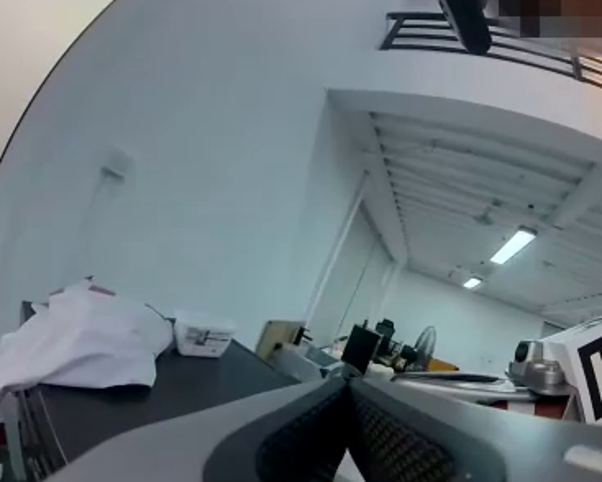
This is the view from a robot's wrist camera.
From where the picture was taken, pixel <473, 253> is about 3.58 m away.
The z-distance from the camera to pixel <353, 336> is 3.17 m.
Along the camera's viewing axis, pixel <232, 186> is 1.28 m out.
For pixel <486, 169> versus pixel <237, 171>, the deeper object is pixel <486, 169>.
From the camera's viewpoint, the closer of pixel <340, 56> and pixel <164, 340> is pixel <164, 340>.
